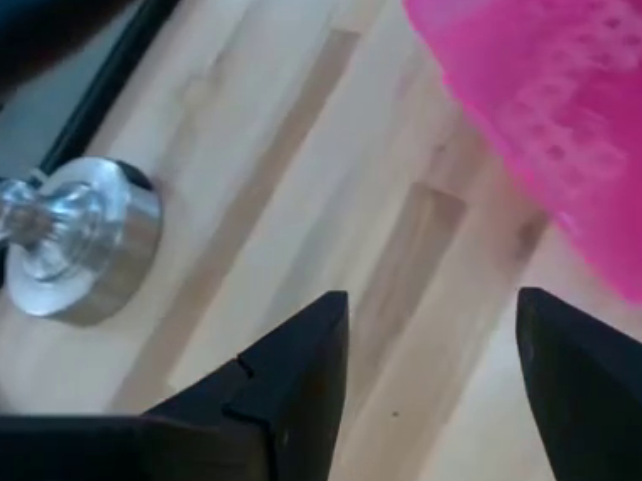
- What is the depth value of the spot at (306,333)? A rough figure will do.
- The depth is 3 in.
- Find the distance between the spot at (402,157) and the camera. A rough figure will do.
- That's 13 in.
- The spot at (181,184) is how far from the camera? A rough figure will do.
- Approximately 17 in.
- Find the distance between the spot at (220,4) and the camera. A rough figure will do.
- The camera is 19 in from the spot at (220,4).
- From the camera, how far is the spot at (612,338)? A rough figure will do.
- It's roughly 3 in from the lens.
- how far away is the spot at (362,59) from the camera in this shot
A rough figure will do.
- 15 in.
